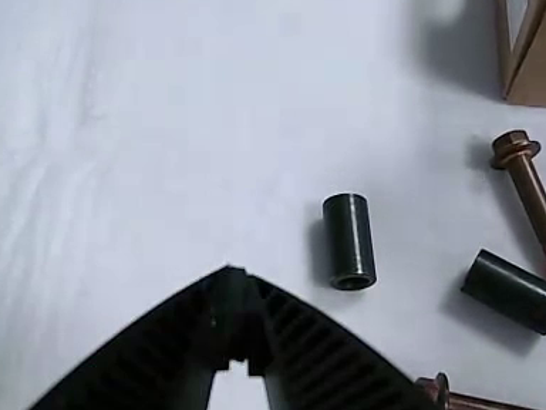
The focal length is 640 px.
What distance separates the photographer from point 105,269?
10.35 inches

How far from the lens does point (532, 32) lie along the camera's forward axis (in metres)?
0.249

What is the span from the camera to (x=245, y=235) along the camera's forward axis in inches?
10.50

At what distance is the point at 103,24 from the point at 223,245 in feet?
0.476

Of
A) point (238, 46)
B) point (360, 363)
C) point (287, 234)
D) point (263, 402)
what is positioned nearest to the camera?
point (360, 363)

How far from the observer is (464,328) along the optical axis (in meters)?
0.241

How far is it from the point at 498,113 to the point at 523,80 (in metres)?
0.020

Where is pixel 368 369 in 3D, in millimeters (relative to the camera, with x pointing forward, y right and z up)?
(104, 15, -26)

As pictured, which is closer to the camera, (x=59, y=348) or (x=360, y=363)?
(x=360, y=363)

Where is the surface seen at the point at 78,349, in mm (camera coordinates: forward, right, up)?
(247, -74, -55)

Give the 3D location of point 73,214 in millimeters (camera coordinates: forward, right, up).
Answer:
(277, -86, -4)

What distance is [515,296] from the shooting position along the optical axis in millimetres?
231

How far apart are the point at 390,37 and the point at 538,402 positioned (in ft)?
0.591

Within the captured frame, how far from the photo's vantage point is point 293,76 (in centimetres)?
30.8

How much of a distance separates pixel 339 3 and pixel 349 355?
258 mm

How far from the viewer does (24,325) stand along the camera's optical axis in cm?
25.3

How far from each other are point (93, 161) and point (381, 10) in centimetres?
16.2

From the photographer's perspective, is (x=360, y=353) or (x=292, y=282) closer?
(x=360, y=353)

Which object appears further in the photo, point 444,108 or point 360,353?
point 444,108

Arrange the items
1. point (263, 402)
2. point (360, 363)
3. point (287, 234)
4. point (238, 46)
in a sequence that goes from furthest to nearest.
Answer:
point (238, 46) > point (287, 234) > point (263, 402) > point (360, 363)

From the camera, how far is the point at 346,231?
0.817 ft

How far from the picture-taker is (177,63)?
31.6 centimetres

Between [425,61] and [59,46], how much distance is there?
18.3 cm
